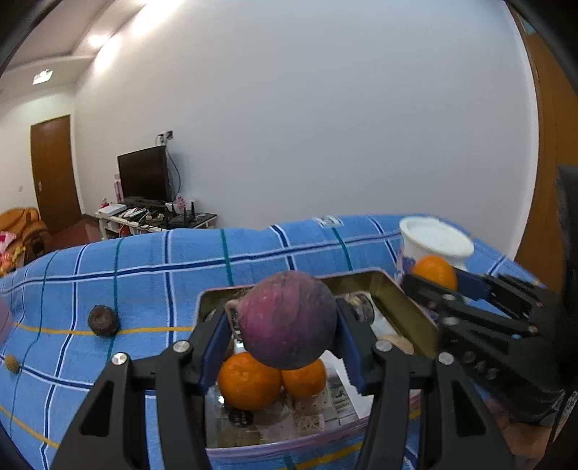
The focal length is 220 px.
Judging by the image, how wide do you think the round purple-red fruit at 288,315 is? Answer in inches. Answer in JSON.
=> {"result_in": 1.8}
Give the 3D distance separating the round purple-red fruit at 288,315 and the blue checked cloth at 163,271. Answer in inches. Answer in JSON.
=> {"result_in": 8.4}
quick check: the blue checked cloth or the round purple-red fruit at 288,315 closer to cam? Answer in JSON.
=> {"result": "round purple-red fruit"}
